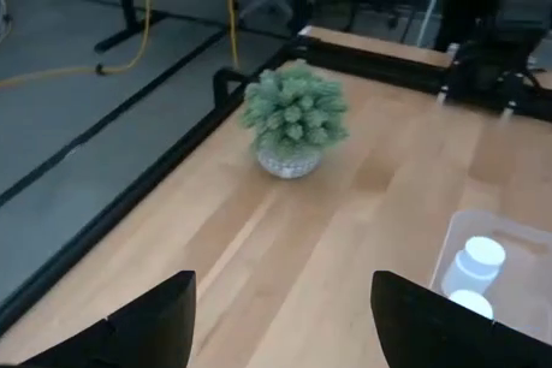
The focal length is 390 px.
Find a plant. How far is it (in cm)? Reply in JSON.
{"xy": [295, 101], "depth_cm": 49.6}
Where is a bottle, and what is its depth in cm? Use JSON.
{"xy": [476, 265], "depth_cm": 38.7}
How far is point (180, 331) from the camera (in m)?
0.089
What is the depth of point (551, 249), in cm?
48.1
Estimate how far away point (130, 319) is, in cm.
7.5
